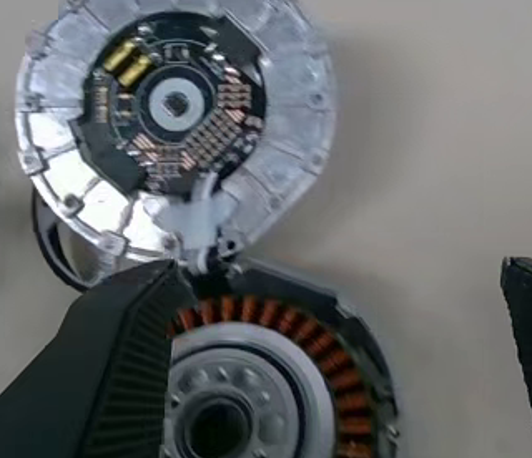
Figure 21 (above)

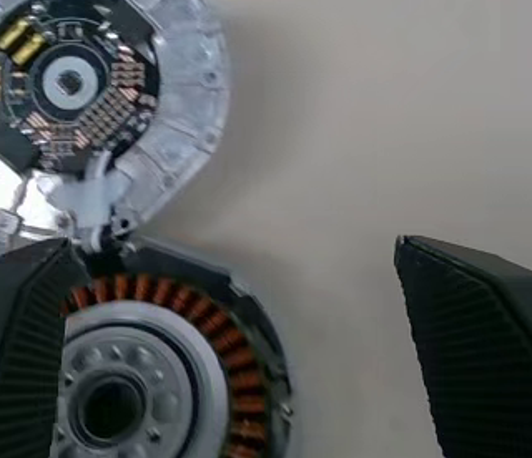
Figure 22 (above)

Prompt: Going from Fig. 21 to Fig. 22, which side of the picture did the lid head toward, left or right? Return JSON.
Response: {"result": "left"}

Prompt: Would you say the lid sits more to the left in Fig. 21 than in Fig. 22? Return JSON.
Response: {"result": "no"}

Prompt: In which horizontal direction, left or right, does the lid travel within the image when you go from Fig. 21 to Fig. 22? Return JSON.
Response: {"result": "left"}

